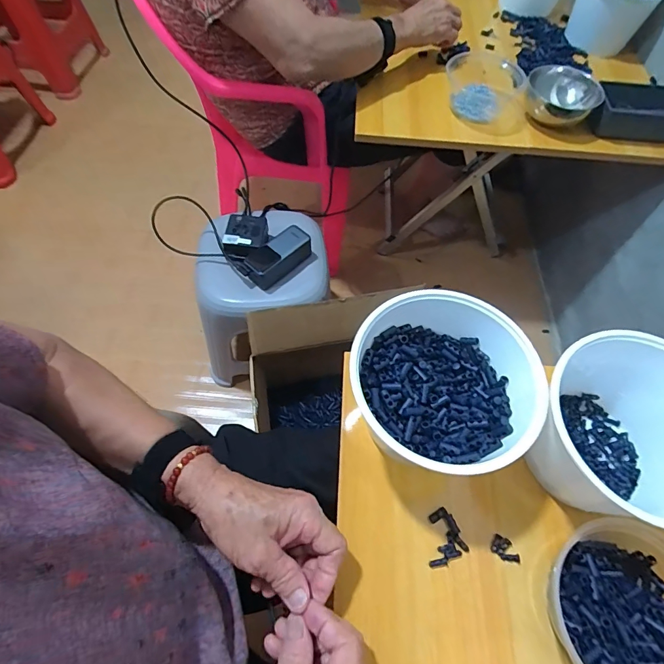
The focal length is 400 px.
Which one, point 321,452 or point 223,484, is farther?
point 321,452

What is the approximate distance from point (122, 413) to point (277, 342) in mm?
439

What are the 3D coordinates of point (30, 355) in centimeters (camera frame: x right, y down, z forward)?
(-22.8, 1.8, 30.4)

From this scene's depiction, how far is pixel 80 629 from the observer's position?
8.73 inches

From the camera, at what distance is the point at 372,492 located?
406 millimetres

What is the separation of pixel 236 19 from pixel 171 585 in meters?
0.740

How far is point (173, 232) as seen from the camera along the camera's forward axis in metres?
1.136

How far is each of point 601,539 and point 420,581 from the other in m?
0.170

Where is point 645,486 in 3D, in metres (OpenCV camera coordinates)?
(0.319, 0.157, 0.408)

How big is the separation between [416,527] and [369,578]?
64 millimetres

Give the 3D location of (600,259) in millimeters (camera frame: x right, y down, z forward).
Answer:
(630, -170, 941)

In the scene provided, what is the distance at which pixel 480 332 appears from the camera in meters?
0.404

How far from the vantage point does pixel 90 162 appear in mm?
1303

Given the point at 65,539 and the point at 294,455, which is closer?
the point at 65,539

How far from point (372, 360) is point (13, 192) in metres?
1.469

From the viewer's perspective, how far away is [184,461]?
336mm

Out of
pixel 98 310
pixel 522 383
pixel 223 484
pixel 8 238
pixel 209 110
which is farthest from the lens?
pixel 8 238

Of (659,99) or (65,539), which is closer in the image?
(65,539)

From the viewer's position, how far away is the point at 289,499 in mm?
334

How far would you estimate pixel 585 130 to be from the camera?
0.703 meters

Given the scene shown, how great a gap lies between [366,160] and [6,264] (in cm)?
109.6

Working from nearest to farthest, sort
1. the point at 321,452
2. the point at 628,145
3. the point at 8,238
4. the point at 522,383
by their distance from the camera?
1. the point at 522,383
2. the point at 321,452
3. the point at 628,145
4. the point at 8,238

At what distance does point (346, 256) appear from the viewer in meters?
1.190
